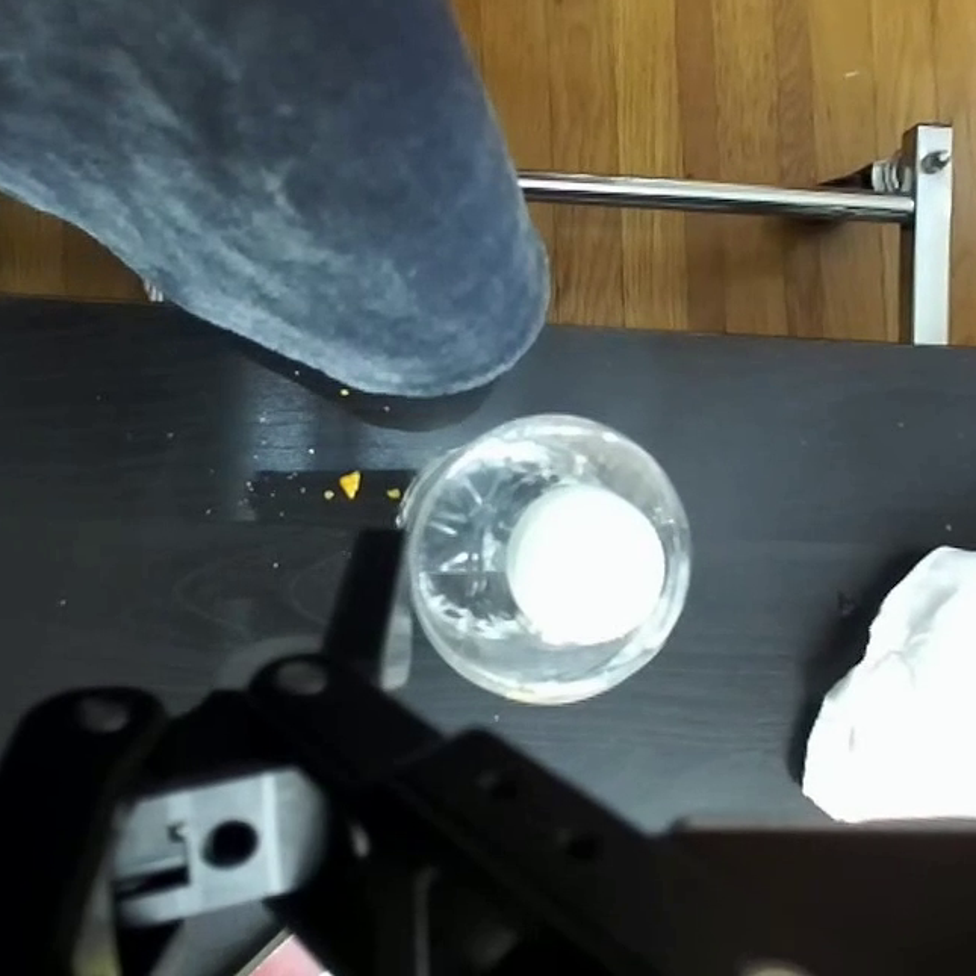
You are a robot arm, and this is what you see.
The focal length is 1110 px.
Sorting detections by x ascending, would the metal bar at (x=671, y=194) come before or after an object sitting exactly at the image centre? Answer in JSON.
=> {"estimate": "after"}
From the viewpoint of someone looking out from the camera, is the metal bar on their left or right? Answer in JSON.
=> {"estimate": "right"}
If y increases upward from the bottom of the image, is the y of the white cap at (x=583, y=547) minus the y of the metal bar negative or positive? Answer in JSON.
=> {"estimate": "negative"}
